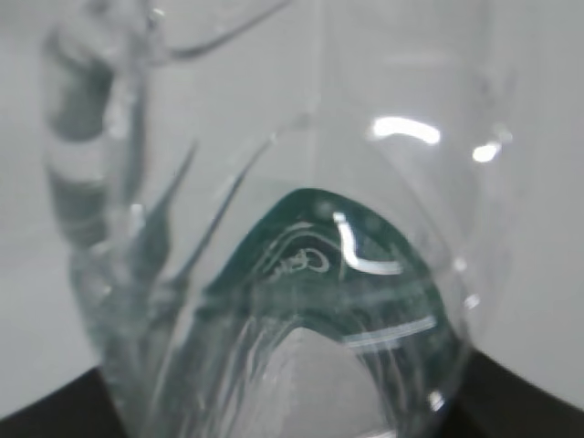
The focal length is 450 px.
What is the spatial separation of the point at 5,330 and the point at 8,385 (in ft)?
0.10

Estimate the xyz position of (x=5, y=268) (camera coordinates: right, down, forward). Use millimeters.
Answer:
(-130, 30, 203)

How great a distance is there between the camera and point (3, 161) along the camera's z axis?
19.1 cm

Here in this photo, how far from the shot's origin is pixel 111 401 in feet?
0.22

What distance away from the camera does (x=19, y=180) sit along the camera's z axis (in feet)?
0.67

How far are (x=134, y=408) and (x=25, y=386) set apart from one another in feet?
0.69

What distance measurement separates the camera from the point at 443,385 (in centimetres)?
7.2

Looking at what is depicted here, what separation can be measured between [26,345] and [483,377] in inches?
9.09

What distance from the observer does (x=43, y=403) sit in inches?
2.64

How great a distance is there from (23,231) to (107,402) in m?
0.17

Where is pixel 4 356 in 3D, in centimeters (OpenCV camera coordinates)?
(-13.7, 7.3, 21.3)

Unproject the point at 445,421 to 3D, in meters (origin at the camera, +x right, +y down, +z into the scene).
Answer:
(0.022, 0.032, 0.066)

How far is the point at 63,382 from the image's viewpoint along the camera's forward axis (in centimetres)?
26.5

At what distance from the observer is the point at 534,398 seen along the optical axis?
6.6 centimetres

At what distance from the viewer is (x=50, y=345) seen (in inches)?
9.69

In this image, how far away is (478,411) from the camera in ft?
0.20
